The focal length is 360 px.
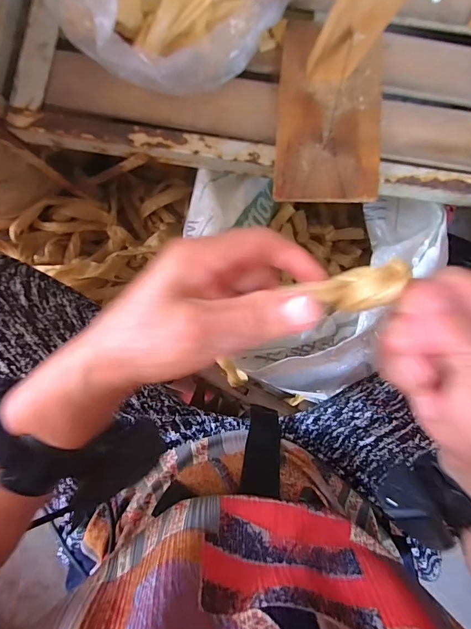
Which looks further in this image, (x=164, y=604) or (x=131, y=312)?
(x=164, y=604)

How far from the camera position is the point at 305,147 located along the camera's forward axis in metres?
0.338

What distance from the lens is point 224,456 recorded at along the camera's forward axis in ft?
1.106

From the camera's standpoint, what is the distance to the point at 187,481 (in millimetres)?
322

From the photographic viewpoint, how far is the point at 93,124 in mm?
342

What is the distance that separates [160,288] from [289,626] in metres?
0.181

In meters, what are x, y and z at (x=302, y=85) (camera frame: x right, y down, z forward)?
(0.067, -0.228, 0.335)

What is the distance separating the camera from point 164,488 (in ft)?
1.069

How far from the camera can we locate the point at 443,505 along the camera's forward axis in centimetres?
23.0

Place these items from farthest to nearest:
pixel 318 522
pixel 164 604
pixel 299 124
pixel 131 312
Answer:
pixel 299 124 → pixel 318 522 → pixel 164 604 → pixel 131 312

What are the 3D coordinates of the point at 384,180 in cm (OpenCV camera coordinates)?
(15.2, -13.7, 35.2)

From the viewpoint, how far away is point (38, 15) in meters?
0.338

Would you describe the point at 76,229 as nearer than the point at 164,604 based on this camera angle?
No

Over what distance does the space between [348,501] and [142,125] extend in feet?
1.339

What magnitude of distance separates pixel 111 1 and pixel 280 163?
7.52 inches

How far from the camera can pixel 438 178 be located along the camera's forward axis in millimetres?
350

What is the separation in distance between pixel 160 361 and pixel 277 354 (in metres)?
0.263

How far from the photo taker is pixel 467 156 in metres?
0.351

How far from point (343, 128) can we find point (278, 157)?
7.1cm

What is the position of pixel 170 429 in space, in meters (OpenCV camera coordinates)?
(-0.067, 0.117, 0.387)

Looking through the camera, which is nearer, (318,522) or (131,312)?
(131,312)

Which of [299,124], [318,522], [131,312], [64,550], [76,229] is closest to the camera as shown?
[131,312]

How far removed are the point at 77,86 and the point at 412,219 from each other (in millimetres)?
393
